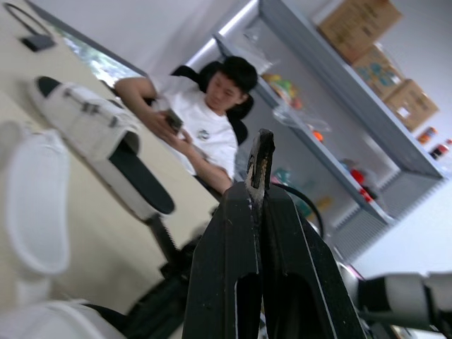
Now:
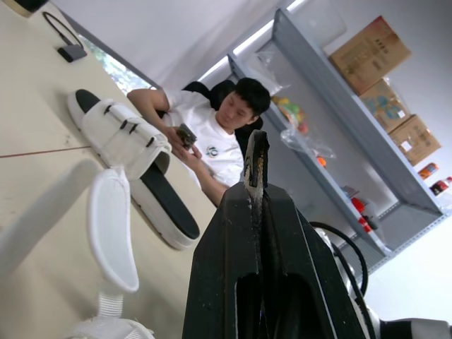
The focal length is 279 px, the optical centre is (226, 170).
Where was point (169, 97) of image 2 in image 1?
[155, 83]
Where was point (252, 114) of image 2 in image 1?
[240, 93]
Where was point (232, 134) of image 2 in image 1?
[223, 115]
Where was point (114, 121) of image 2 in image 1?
[75, 103]
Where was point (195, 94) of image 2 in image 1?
[182, 79]
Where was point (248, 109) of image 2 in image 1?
[235, 88]
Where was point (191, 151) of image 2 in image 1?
[181, 136]
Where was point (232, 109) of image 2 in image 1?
[219, 89]
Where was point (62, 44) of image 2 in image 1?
[27, 34]
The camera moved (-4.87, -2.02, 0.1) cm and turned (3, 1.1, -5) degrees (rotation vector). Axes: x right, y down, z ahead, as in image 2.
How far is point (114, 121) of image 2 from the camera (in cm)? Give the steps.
Match in image 1: (75, 103)
Lens distortion: small
Corrected for the turn = (75, 103) rotated by (-3, -1.1, 5) degrees = (76, 105)
Shift in x = 76 - 114 = -38 px
Pixels from centre = 76 - 226 = -150 px
Depth = (focal length * move right - pixels from centre * move ahead) / shift = (279 * (-4.87) - (-150) * 0.1) / (-38) = (-1358.73 - (-15)) / (-38) = -1343.73 / (-38) = 35.4 cm
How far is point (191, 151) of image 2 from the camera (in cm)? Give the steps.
Match in image 1: (181, 136)
Lens distortion: small
Corrected for the turn = (181, 136) rotated by (-3, -1.1, 5) degrees = (178, 147)
Shift in x = 178 - 191 = -13 px
Pixels from centre = 178 - 226 = -48 px
Depth = (focal length * move right - pixels from centre * move ahead) / shift = (279 * (-4.87) - (-48) * 0.1) / (-13) = (-1358.73 - (-4.8)) / (-13) = -1353.93 / (-13) = 104.1 cm
